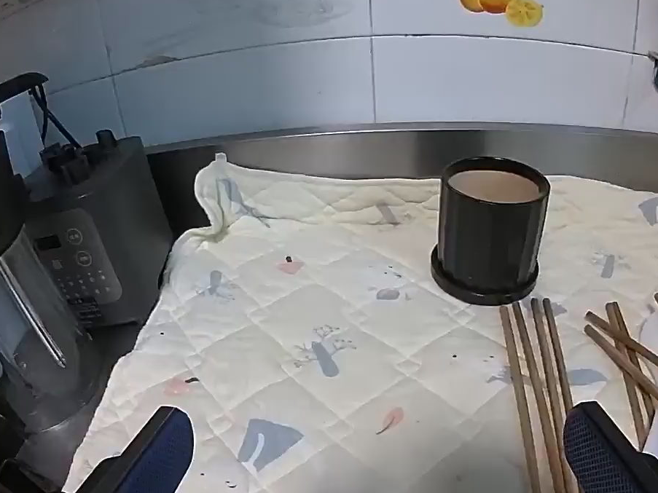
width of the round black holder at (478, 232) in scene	9.6 centimeters
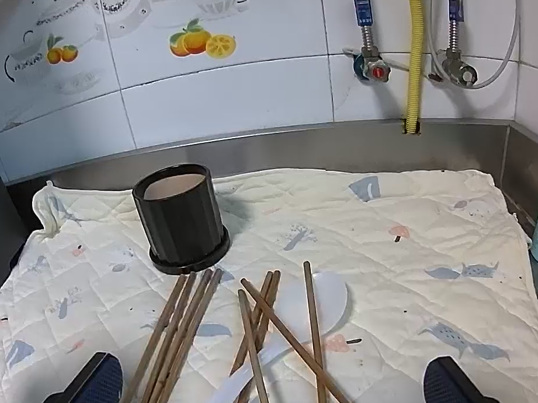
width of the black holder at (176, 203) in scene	9.8 centimeters
